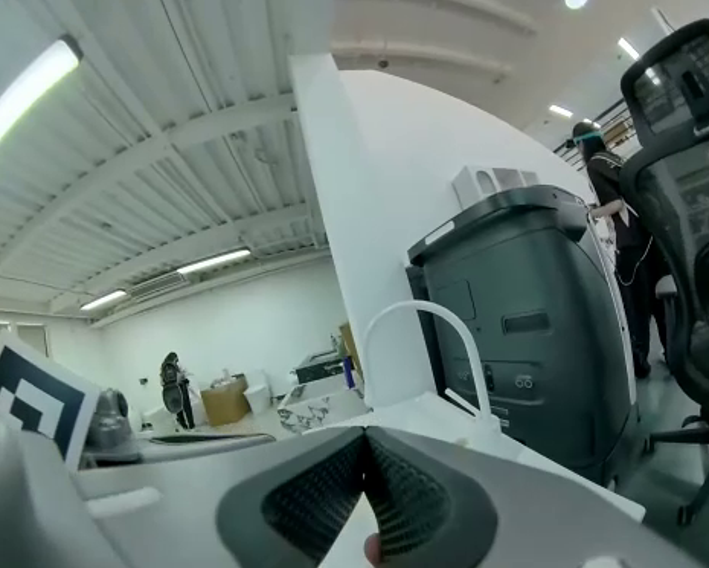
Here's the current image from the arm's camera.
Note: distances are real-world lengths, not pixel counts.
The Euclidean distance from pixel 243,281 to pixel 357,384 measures 3.76 metres.
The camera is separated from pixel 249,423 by 2.98 metres.
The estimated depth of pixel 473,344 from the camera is 0.31 metres.
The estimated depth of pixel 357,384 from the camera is 1.11 metres.
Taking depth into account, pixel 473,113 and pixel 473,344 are 3.12 metres apart.
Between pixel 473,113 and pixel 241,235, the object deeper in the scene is pixel 241,235.
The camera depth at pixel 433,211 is 1.88 metres.
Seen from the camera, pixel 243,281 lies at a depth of 4.16 metres.
